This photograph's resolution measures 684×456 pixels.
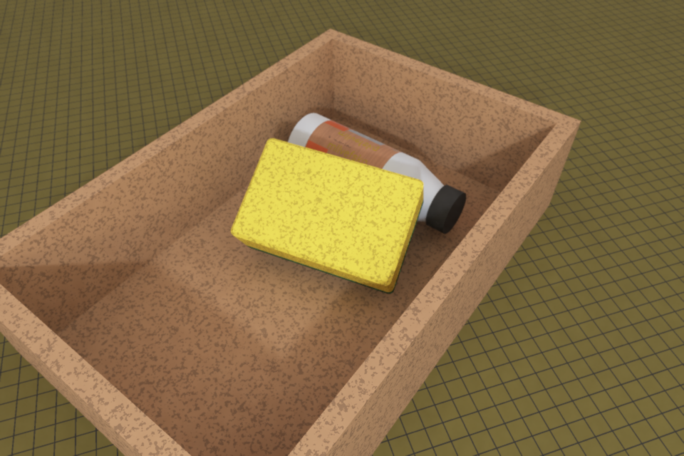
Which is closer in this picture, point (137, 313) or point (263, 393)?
point (263, 393)

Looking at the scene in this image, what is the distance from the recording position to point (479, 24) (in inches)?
22.97

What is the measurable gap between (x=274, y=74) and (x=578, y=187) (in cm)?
23.9

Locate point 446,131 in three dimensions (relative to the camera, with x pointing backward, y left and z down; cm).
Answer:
(-40.1, -7.7, -7.1)

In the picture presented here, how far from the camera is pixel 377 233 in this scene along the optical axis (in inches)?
12.35

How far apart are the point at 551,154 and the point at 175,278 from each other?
0.800ft

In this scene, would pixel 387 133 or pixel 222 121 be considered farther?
pixel 387 133

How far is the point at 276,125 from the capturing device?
0.406 meters

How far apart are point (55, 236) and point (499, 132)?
0.923ft

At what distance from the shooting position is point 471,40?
0.560 m

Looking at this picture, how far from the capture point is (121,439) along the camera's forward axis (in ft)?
0.720

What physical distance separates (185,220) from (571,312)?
256mm

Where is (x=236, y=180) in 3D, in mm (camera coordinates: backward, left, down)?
(-397, 77, -35)

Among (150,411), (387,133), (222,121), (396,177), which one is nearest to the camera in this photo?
(150,411)

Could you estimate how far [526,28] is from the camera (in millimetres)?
577

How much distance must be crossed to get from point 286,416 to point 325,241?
0.098 m

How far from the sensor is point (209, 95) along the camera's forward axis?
0.497 m

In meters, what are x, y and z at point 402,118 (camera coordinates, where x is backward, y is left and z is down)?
(-0.420, -0.047, -0.084)

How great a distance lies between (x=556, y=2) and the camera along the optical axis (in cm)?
61.7

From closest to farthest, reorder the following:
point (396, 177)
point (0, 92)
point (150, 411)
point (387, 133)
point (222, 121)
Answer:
point (150, 411) < point (396, 177) < point (222, 121) < point (387, 133) < point (0, 92)

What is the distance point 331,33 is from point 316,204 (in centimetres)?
16.7

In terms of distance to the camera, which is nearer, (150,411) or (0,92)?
(150,411)

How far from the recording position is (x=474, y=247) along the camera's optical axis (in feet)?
0.893
